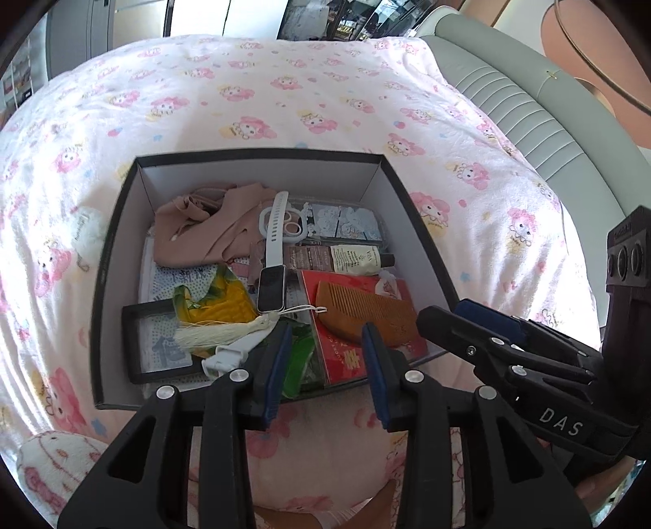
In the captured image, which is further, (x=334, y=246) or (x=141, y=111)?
(x=141, y=111)

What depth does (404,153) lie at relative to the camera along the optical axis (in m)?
0.472

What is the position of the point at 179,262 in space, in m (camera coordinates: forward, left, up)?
(0.213, 0.140, 0.003)

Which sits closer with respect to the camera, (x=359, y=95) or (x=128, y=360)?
(x=128, y=360)

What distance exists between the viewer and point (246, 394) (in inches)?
2.86

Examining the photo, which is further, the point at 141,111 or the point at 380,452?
the point at 141,111

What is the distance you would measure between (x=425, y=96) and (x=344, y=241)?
2.304ft

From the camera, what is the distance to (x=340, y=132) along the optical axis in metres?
0.464

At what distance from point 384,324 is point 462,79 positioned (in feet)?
3.420

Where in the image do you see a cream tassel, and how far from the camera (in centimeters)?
(204, 334), 15.7 centimeters

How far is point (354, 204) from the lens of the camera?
0.309 metres

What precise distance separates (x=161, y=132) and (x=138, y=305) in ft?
1.082

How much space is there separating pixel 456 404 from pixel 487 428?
0.017 meters

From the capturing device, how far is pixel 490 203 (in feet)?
1.265

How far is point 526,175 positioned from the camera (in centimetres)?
39.2

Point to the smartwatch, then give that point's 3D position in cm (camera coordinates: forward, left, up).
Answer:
[271,284], at (20.2, 4.3, -1.6)

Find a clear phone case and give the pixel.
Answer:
[346, 227]

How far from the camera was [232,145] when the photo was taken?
0.358m

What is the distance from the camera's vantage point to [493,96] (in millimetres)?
586

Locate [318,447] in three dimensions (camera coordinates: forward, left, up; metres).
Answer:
(0.192, 0.005, -0.173)

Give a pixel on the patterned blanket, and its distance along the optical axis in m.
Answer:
(285, 81), 0.537 m

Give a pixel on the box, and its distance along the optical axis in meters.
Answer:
[261, 155], 0.243 meters
